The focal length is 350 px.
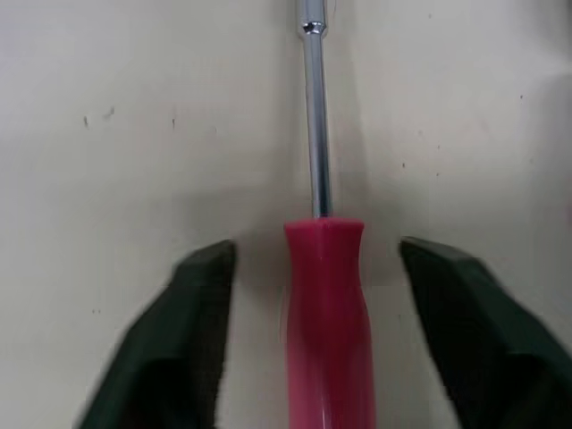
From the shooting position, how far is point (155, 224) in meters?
0.10

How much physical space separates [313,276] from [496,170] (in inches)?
2.67

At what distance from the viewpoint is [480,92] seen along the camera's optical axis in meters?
0.11

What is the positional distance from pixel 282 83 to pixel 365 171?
3.6cm

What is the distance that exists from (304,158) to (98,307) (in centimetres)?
7.1

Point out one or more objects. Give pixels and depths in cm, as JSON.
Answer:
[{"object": "pink-handled screwdriver", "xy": [323, 322], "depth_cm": 8.9}]

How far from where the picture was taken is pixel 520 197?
0.11 meters

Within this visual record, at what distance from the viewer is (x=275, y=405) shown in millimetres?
95

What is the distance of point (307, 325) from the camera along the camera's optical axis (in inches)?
3.61

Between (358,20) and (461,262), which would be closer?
(461,262)

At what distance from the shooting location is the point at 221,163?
0.330 ft

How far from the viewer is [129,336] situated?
6.4 centimetres

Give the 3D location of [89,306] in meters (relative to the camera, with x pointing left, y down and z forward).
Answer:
(0.055, 0.024, 0.096)

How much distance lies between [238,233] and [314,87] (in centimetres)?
4.9

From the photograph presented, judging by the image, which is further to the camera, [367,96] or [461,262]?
[367,96]

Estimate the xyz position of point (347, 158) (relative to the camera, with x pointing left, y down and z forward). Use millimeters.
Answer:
(-17, -18, 103)

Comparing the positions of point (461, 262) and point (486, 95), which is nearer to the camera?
point (461, 262)

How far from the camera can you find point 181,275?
7.6 cm
